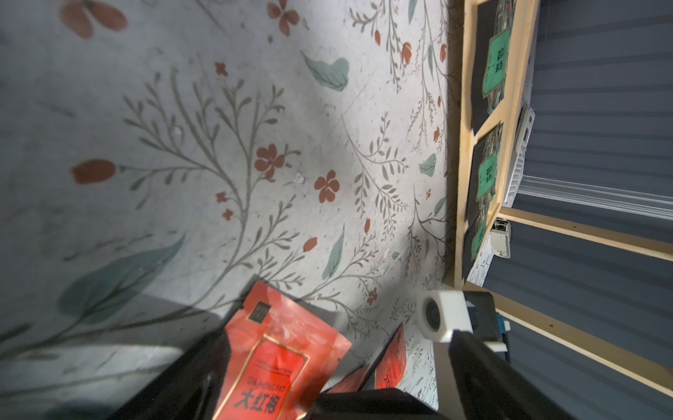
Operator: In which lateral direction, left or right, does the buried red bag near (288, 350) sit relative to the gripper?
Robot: Left
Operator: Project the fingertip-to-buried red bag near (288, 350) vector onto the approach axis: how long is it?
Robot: 0.6 in
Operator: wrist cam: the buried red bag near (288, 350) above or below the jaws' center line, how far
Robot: 1.1 in down
